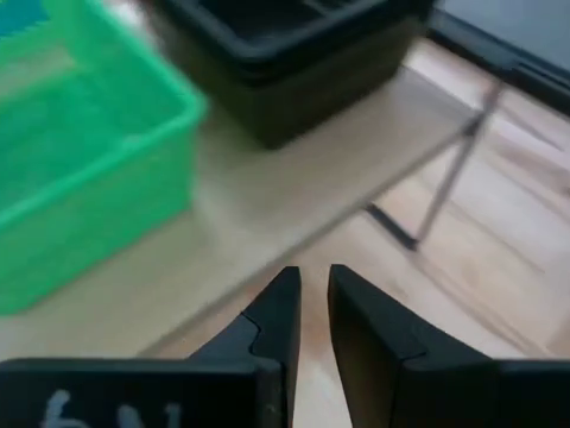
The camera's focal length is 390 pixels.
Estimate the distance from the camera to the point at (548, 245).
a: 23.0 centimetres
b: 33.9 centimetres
b
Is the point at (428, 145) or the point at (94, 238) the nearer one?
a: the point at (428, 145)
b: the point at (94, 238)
b
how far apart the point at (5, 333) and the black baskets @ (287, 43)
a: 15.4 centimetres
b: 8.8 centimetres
a
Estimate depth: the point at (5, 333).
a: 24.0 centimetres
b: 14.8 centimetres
b
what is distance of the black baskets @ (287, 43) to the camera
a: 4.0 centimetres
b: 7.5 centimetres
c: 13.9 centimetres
c
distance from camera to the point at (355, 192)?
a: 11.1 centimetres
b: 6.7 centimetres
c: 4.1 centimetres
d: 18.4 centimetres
d
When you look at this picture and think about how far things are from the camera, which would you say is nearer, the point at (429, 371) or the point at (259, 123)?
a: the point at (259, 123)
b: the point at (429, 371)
b
